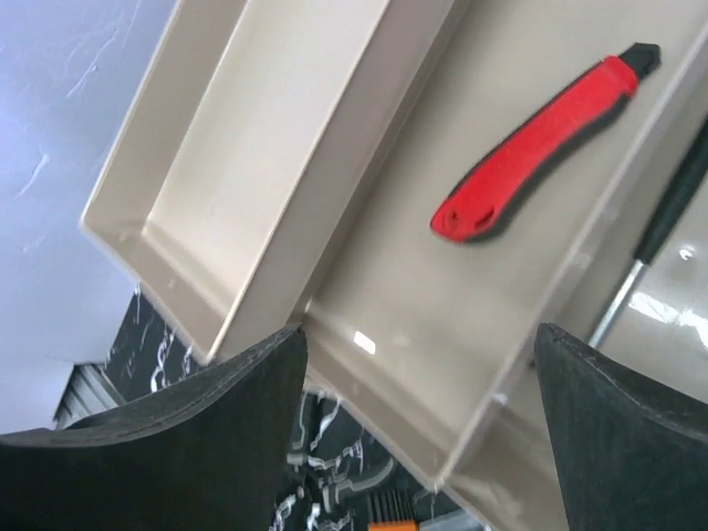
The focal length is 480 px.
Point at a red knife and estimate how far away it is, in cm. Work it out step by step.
Position in the image: (471, 218)
Opposite edges: (448, 238), (644, 44)
Apparent size = sqrt((644 - 448)**2 + (238 - 44)**2) = 276 px
True size ~ 15.3 cm
Depth = focal length * true size / apparent size = 480 * 15.3 / 276 = 26.6 cm
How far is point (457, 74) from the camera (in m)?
0.318
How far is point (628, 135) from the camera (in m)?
0.264
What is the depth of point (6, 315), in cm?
59.3
